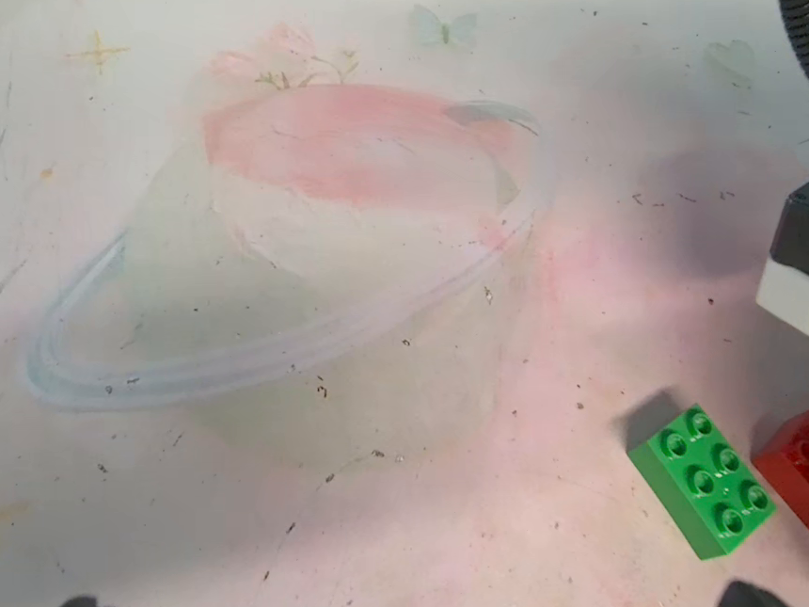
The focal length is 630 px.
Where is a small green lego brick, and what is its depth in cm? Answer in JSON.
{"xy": [714, 499], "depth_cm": 25.1}
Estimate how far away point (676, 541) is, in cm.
25.9
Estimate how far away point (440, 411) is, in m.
0.269
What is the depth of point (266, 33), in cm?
35.3
